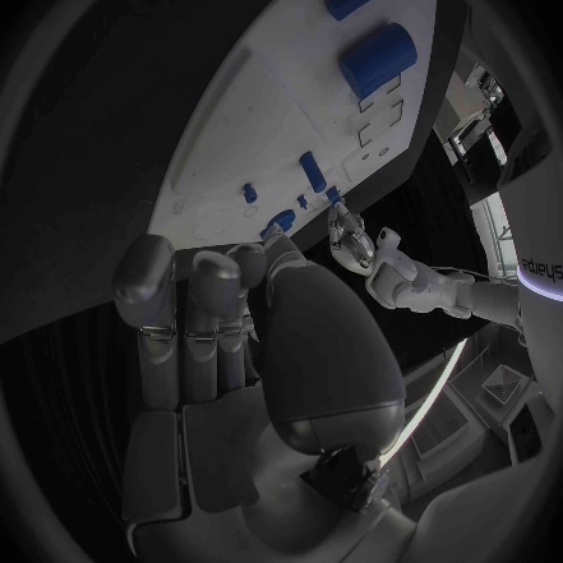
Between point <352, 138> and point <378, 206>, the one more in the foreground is point <352, 138>.
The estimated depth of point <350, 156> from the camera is 24 cm.
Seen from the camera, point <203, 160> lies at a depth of 11 cm.
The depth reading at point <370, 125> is 16 cm.
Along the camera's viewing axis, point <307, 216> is 41 cm out.
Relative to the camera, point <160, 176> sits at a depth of 12 cm.
